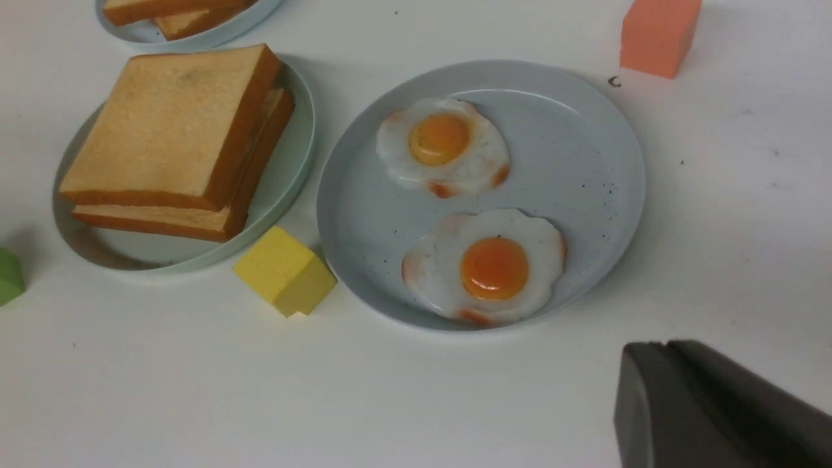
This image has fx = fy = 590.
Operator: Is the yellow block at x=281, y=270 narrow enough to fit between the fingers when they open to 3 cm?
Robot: No
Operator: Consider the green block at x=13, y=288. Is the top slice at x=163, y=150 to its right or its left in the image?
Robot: Right
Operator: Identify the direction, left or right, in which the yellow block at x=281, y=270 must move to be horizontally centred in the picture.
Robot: Right
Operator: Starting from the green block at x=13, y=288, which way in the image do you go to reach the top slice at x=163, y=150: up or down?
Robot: Up
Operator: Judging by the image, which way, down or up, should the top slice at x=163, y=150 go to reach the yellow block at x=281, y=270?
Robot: Down
